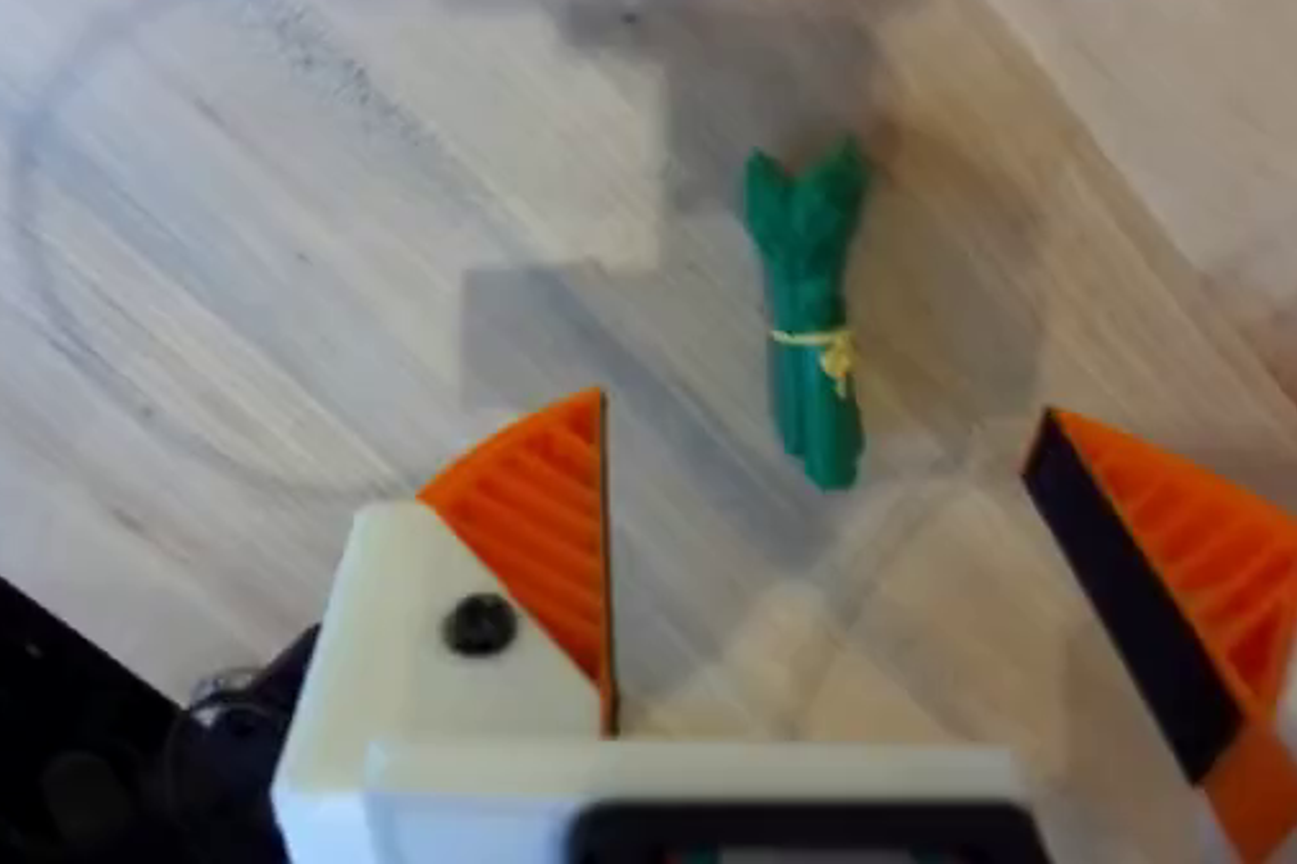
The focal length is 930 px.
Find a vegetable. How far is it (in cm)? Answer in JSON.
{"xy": [811, 314], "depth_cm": 27.3}
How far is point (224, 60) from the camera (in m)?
0.27
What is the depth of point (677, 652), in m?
0.34
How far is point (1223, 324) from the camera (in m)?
0.29
